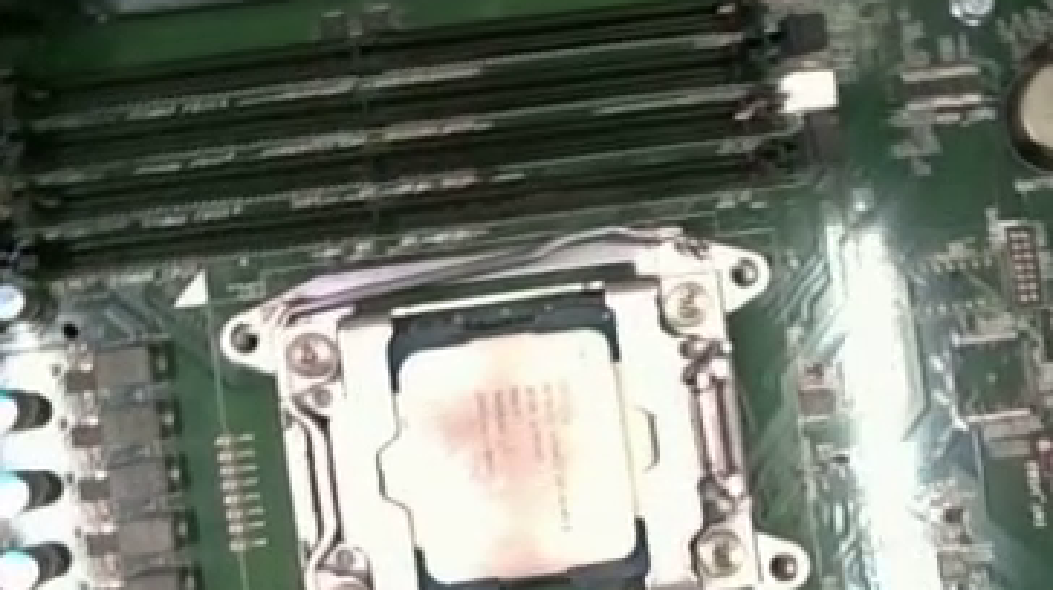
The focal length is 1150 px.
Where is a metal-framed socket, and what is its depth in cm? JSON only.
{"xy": [710, 438], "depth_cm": 21.4}
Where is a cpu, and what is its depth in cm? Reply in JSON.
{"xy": [516, 455], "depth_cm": 21.0}
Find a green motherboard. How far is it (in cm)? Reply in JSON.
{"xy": [1013, 406], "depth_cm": 22.3}
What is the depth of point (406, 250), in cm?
21.8
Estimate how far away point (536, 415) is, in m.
0.210
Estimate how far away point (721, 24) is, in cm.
21.7
